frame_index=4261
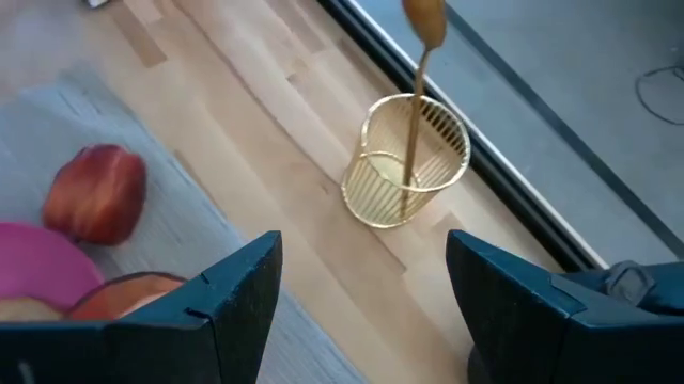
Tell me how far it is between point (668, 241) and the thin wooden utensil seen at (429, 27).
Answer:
66.1 in
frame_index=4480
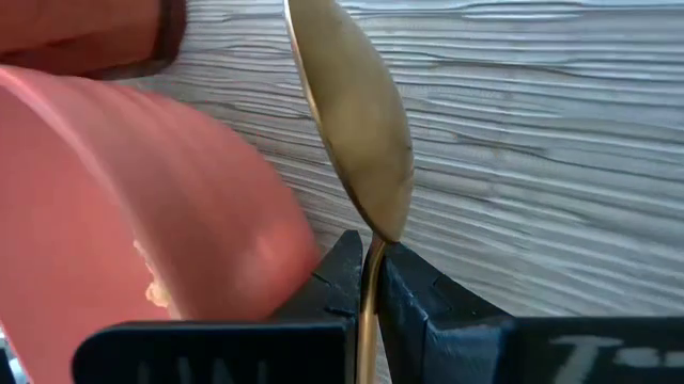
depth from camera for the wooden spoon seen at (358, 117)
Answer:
3.1 in
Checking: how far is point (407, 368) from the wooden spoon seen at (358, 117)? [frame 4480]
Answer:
2.2 in
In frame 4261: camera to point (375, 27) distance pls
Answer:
15.5 in
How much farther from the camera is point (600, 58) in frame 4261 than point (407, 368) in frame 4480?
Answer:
61.9 in
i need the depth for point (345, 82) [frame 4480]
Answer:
3.0 in
